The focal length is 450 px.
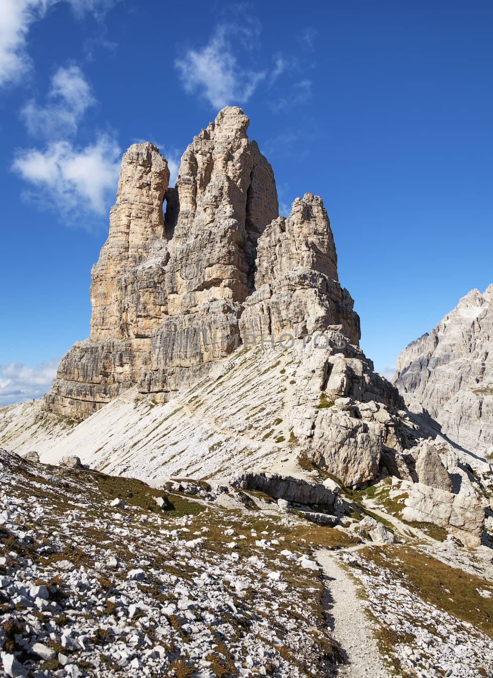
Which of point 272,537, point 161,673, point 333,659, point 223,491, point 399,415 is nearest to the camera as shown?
point 161,673

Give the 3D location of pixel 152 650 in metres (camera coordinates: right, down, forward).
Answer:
(-2.52, 8.38, 12.26)

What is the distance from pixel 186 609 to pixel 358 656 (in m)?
6.71

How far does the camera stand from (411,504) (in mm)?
45781

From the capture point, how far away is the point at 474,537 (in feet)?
138

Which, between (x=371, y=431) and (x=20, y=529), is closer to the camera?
(x=20, y=529)

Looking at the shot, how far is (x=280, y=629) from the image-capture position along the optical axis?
1656 cm

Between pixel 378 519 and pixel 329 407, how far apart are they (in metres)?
19.8

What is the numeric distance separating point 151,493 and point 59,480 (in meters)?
7.23

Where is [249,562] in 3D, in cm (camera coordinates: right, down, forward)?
(15, 1122, 2289)

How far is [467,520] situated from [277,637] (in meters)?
34.0

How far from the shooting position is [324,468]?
54.5 metres

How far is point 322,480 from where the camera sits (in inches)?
1951

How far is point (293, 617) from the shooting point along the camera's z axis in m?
17.8

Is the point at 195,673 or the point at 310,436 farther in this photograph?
the point at 310,436

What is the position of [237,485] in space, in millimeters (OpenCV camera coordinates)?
(-852, 13425, 41625)

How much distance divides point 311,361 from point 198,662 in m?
62.2

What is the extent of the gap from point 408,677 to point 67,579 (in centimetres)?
1220

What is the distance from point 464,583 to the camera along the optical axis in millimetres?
27094

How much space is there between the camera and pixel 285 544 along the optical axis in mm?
27688

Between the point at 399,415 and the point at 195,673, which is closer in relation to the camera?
the point at 195,673

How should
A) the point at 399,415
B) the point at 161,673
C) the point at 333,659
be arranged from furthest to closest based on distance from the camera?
the point at 399,415, the point at 333,659, the point at 161,673

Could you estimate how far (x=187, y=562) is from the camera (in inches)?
810
